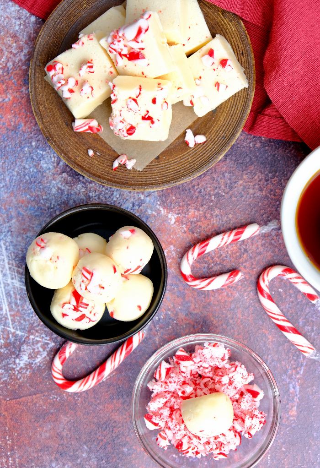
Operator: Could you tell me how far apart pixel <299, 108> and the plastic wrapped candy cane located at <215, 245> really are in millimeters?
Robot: 100 mm
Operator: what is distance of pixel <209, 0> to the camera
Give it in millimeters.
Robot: That's 274 mm.
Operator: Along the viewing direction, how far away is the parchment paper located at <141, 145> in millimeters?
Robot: Its depth is about 289 mm.
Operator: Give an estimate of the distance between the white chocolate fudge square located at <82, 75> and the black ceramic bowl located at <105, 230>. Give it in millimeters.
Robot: Roughly 95 mm.
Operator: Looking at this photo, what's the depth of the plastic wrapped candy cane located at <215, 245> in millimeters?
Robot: That's 301 mm.
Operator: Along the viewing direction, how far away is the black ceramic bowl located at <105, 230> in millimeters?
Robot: Roughly 294 mm from the viewpoint.
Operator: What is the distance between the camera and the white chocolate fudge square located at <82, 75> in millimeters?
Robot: 275 mm.
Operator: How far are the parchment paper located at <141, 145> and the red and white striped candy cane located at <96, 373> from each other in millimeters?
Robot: Roughly 154 mm.
